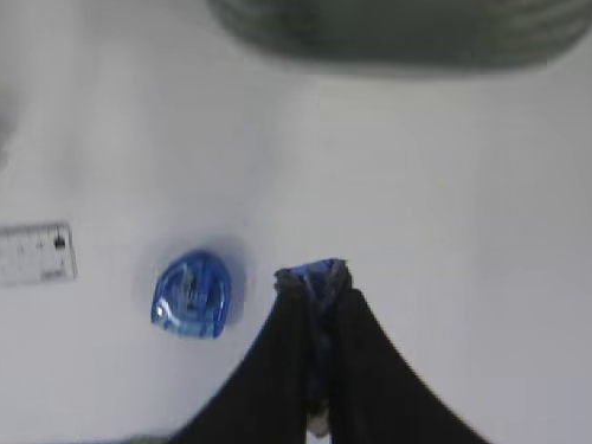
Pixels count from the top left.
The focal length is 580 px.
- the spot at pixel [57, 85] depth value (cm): 30.3
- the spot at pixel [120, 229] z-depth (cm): 31.0
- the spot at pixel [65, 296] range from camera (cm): 31.6
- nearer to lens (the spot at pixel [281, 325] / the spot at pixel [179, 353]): spot at pixel [281, 325]
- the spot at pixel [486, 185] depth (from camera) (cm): 29.6
